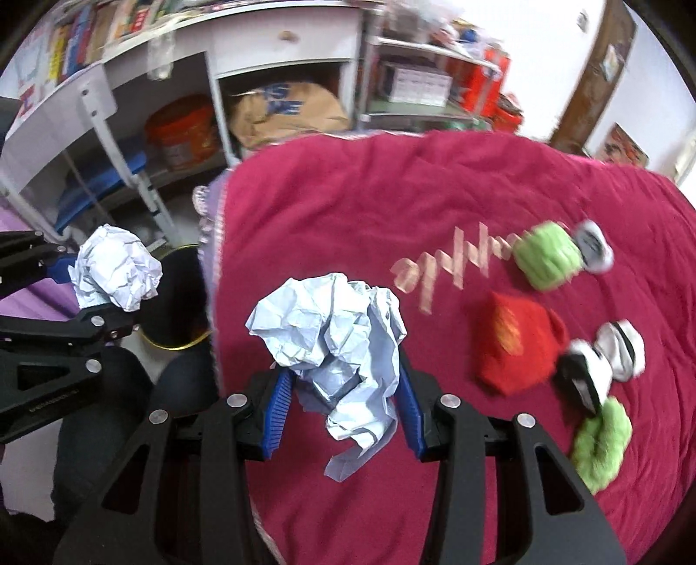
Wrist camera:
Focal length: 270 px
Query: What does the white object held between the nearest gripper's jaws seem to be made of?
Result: It seems to be made of crumpled paper.
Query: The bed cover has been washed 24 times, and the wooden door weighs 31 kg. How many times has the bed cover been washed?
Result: 24 times
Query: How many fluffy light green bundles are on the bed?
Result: Two
Query: Can you tell me which is farther away, the bin at [178, 299] or the spot at [283, 113]?
Result: The bin.
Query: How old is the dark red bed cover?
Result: Can't tell from the photo
